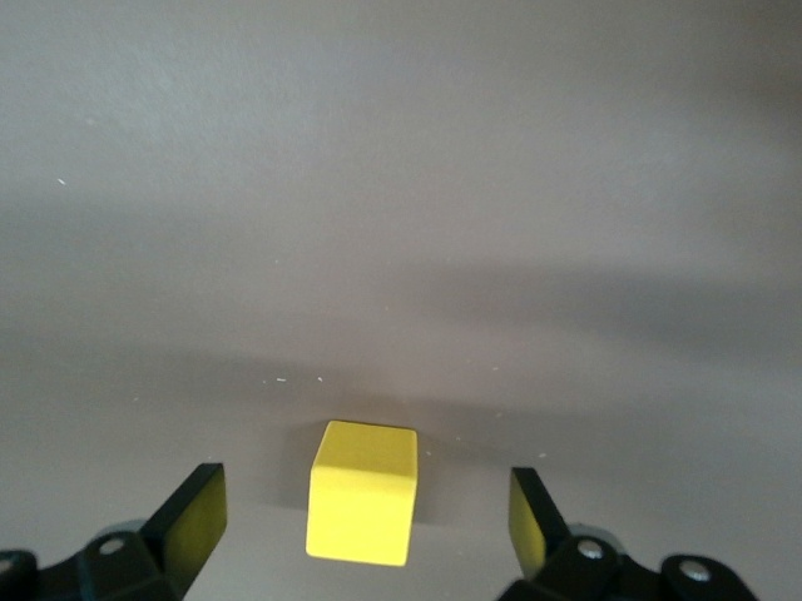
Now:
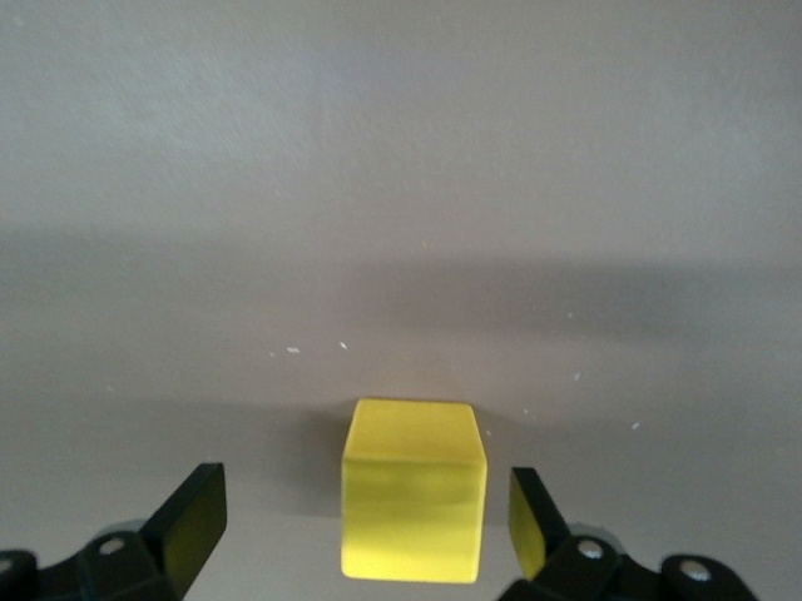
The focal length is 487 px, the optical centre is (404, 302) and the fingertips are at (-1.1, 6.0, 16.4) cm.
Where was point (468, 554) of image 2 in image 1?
[400, 545]
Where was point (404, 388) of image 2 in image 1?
[365, 414]
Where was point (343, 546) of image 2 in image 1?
[308, 533]
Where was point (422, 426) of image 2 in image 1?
[374, 446]
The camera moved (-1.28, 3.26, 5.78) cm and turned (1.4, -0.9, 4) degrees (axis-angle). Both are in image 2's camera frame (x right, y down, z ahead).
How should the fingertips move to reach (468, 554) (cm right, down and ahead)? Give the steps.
In image 1: (400, 545)
Lens distortion: small
With the camera's turn undone = (400, 545) rotated by (-1.4, 0.9, -4) degrees = (425, 560)
Shift in x = 425 - 468 = -43 px
Pixels from centre = 425 - 404 = 21 px
Depth = (focal length × move right - pixels from centre × move ahead) / shift = (487 × (-1.28) - 21 × 5.78) / (-43) = (-623.36 - 121.38) / (-43) = -744.74 / (-43) = 17.3 cm
Right of the camera = (x - centre x) × depth / focal length = (468 - 404) × 17.3 / 487 = 2.3 cm
Down from the camera = (y - centre y) × depth / focal length = (554 - 302) × 17.3 / 487 = 9.0 cm
Offset = (right, down, depth) - fingertips = (2.3, 9.0, 17.3) - (-1.1, 6.0, 16.4) = (3.4, 3.0, 0.9) cm
Between the fingers? no
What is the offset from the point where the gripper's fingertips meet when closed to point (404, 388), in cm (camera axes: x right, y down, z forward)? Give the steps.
In image 1: (365, 414)
Lens distortion: small
With the camera's turn undone = (365, 414) rotated by (-1.4, 0.9, -4) degrees = (381, 429)
Shift in y = 429 - 388 = 41 px
Pixels from centre = 429 - 302 = 127 px
Depth = (focal length × move down - pixels from centre × move ahead) / shift = (487 × 3.26 - 127 × 5.78) / 41 = (1587.62 - 734.06) / 41 = 853.56 / 41 = 20.8 cm
Right of the camera = (x - centre x) × depth / focal length = (404 - 404) × 20.8 / 487 = 0.0 cm
Down from the camera = (y - centre y) × depth / focal length = (388 - 302) × 20.8 / 487 = 3.7 cm
Offset = (right, down, depth) - fingertips = (0.0, 3.7, 20.8) - (-1.1, 6.0, 16.4) = (1.1, -2.3, 4.4) cm
Between the fingers? no
